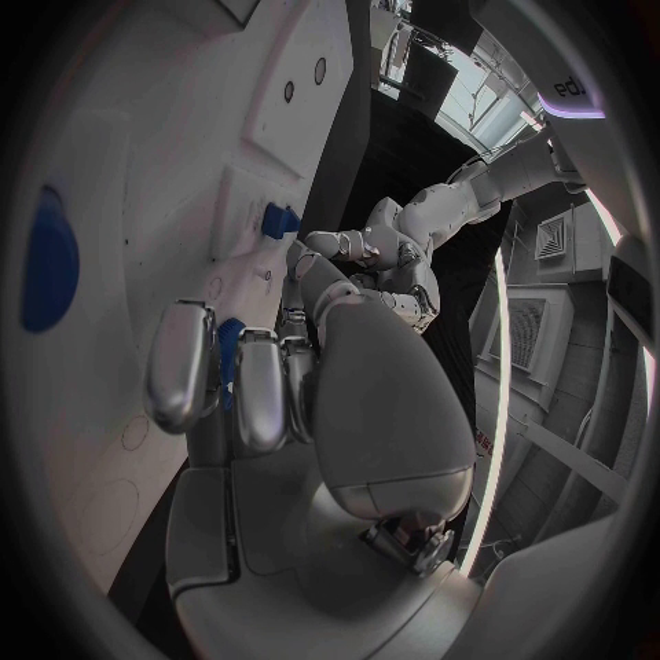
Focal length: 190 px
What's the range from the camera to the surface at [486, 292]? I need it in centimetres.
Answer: Roughly 179.7cm
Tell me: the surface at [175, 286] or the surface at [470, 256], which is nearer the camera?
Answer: The surface at [175, 286]
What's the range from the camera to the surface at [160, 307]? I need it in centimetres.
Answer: Roughly 7.9cm
